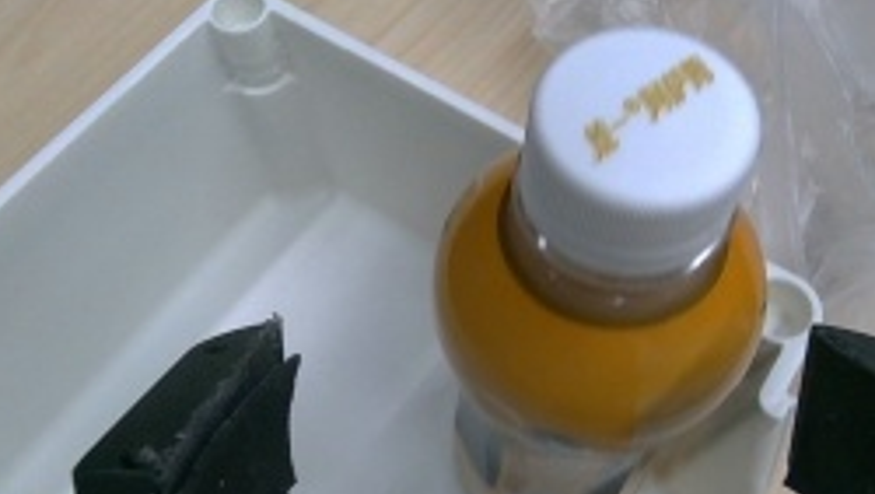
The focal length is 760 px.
Suppose the image is mirrored so that its top and bottom trade places. Is the bottle @ (596, 261) then on the right or left side? right
After mirroring the image left-to-right, is the white cap @ (642, 117) on the right or left side? left
Would the white cap @ (642, 117) be on the right or left hand side of a person facing the camera head-on? left
